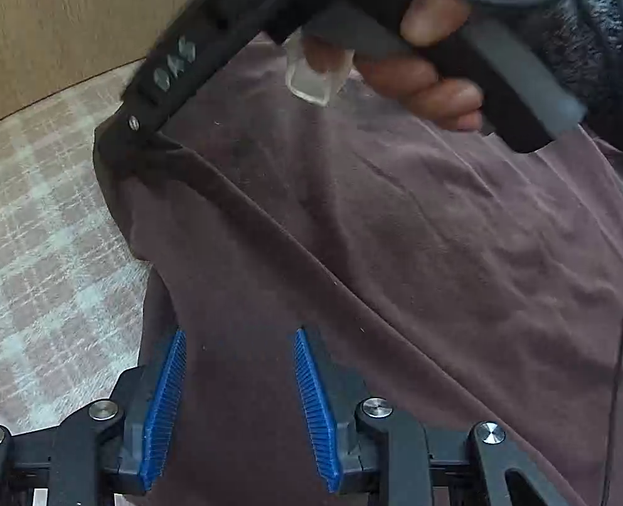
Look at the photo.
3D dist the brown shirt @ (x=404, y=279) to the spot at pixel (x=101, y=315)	16.5 cm.
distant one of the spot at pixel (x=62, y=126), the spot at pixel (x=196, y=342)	The spot at pixel (x=62, y=126).
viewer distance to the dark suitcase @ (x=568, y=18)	No dark suitcase in view.
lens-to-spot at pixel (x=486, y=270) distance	21.3 cm.
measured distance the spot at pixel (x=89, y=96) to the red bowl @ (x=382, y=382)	Not visible.
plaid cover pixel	(x=34, y=248)
